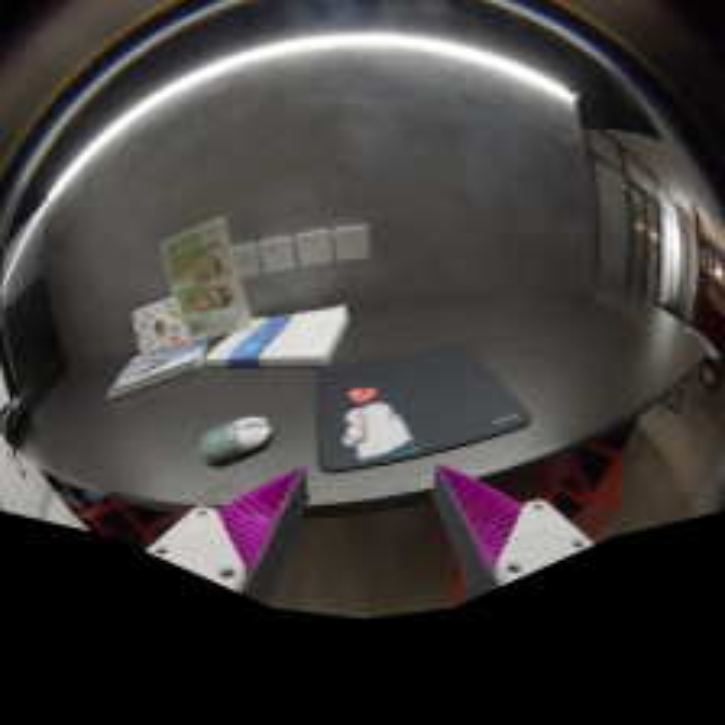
Q: If I drew a straight line from the dark table @ (551, 351) to the dark mouse mat @ (438, 409), how long would it be?
A: approx 329 mm
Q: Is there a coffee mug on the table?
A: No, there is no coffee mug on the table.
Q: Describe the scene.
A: A dark table stands against a grey wall with a row of square plates on it and a bright light strip above. On the table are a green and white mouse, a dark mat with a cartoon animal and a red heart, a white item with a blue band, and some propped cards. Two gripper fingers with purple ribbed insides reach in from the bottom.
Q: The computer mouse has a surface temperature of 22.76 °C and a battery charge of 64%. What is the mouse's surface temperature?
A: 22.76 °C
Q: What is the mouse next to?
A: The mouse is on the table next to the dark mouse mat.
